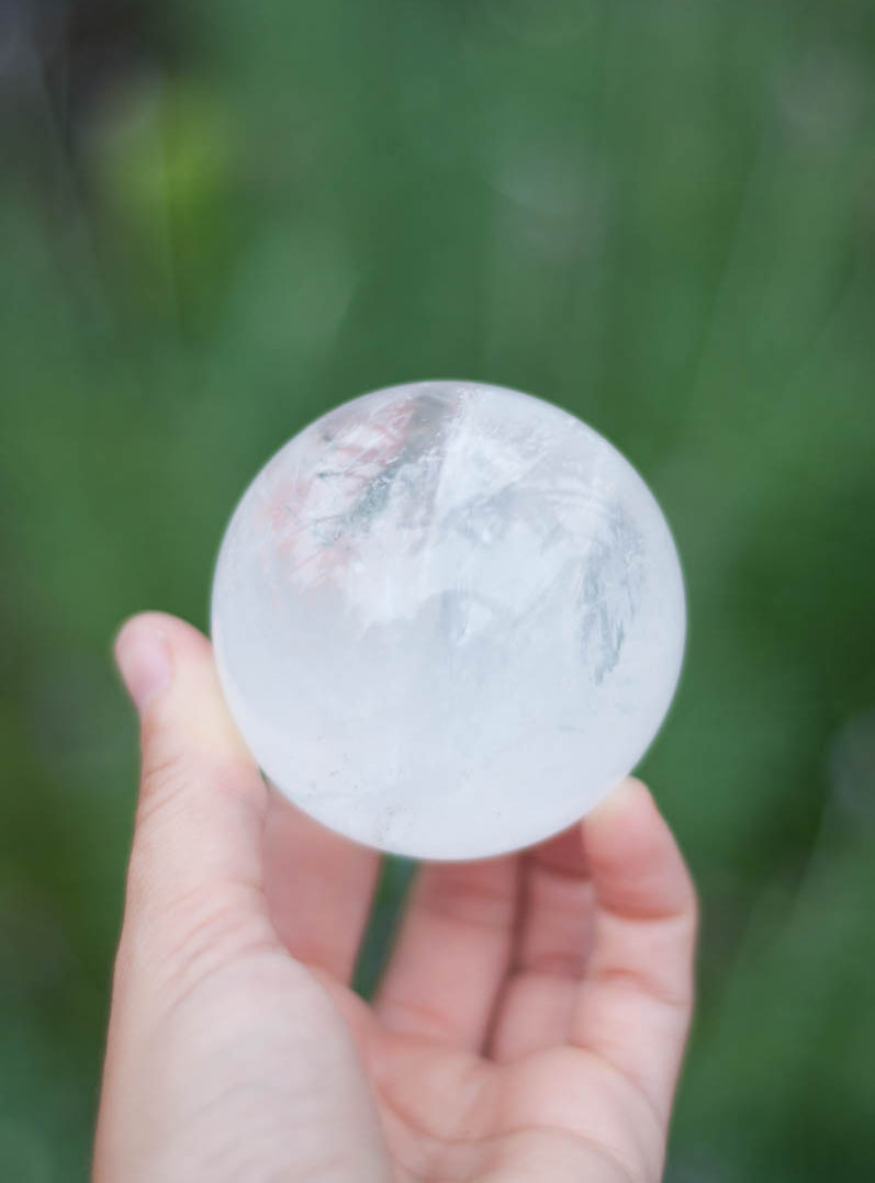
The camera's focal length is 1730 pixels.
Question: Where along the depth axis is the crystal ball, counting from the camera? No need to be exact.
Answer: Maybe 27 cm.

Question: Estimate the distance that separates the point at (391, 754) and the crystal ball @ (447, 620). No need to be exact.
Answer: Straight line: 2 cm.

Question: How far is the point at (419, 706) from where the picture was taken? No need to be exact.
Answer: 27 cm, roughly.

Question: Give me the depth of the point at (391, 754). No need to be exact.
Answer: It's about 27 cm away.

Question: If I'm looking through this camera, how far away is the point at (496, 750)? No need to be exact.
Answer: Estimated at 27 cm.

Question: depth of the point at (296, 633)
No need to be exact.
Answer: Around 27 cm.

